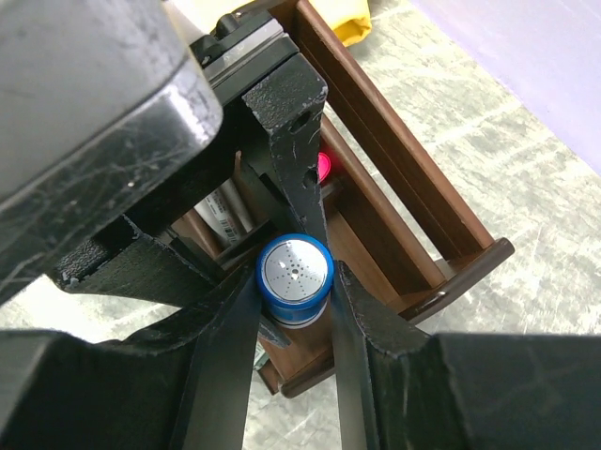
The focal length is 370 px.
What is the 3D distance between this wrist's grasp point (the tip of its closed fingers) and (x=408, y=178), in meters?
0.093

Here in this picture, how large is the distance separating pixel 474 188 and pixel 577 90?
16.9 cm

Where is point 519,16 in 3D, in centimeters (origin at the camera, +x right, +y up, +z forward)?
(23.3, 22.7, 40.1)

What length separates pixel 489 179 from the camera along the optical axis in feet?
1.139

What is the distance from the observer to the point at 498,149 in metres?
0.357

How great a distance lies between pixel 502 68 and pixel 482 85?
2.7 centimetres

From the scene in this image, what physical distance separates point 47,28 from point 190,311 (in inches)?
2.64

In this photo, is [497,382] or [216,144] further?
[216,144]

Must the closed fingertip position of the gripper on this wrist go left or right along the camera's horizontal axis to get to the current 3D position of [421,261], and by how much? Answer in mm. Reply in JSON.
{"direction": "right", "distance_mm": 62}

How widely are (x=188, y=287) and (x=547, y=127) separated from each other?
39.5 cm

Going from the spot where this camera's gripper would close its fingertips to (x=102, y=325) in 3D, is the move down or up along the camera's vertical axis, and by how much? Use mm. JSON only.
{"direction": "down", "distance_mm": 58}

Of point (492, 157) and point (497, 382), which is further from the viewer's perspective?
point (492, 157)

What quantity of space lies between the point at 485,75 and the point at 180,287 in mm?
384

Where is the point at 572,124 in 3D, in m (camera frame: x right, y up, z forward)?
(0.265, 0.099, 0.365)

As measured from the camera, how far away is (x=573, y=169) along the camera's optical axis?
363 millimetres

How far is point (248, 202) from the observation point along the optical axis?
24.6 centimetres

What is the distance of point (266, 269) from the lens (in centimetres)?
12.6

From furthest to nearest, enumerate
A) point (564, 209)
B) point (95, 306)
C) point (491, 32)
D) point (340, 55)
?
point (491, 32)
point (564, 209)
point (95, 306)
point (340, 55)

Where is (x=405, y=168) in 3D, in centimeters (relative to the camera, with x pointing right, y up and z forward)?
(5.4, 3.0, 20.3)

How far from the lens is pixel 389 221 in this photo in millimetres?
188

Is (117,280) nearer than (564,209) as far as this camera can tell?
Yes

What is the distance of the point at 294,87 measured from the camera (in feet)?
0.308

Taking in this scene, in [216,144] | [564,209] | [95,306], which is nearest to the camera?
[216,144]

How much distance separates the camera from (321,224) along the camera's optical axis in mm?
148

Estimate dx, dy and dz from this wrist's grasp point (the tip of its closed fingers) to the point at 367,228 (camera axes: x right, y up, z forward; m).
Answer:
(0.039, 0.016, 0.058)

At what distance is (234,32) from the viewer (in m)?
0.094

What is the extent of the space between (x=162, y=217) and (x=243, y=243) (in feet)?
0.241
